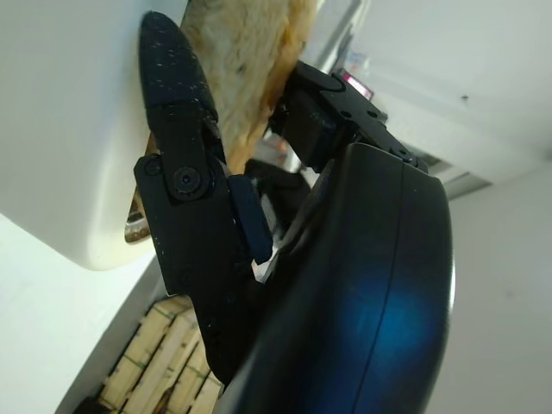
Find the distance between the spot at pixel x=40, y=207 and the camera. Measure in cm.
12.4 cm
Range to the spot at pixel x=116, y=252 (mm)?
139 mm
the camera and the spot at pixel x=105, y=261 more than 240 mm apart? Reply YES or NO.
NO
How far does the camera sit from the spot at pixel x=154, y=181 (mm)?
73 mm
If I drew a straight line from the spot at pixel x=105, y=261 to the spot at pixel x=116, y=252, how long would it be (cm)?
0.7 cm
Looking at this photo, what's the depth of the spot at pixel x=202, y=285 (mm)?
69 mm
